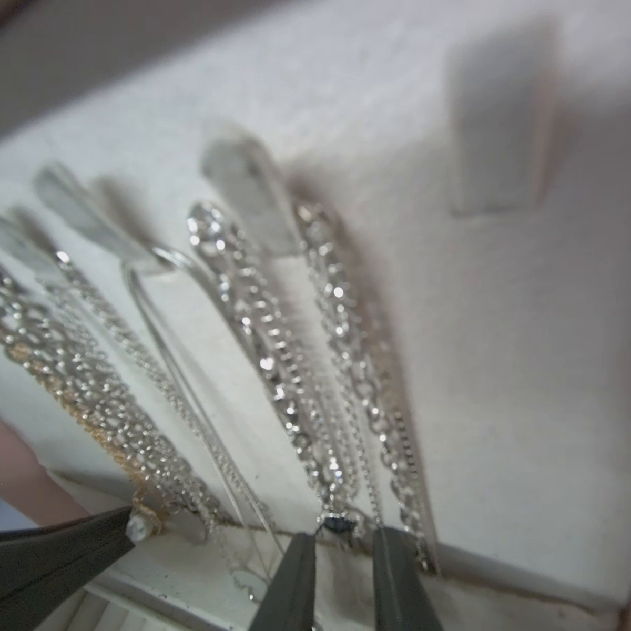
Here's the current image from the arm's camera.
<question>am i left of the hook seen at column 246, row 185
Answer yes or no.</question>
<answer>No.</answer>
